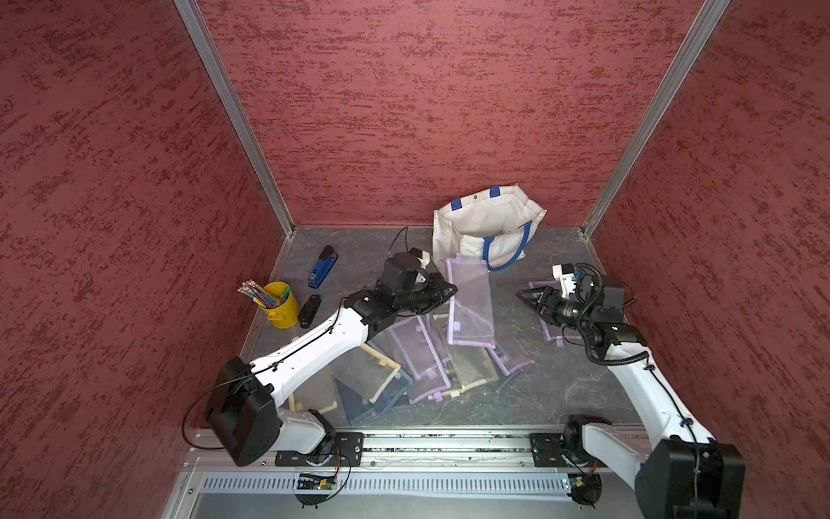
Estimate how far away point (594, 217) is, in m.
1.196
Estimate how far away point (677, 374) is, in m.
0.839
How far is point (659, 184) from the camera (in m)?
0.902
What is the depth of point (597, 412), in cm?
81.5
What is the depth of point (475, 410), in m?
0.819
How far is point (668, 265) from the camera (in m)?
0.864
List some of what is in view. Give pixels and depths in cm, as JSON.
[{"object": "dark blue mesh pouch", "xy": [358, 409], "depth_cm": 81.0}, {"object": "beige trim mesh pouch", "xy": [375, 372], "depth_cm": 84.8}]
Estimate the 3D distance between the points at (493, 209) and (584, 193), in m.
0.358
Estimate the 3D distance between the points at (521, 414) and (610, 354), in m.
0.356
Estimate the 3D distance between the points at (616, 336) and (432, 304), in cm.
35.6
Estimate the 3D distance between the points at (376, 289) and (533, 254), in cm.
73.5
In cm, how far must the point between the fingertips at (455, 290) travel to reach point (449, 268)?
5.9
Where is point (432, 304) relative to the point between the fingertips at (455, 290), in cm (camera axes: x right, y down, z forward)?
-6.0, 2.3, -8.0
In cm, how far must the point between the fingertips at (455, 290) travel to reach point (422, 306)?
12.0
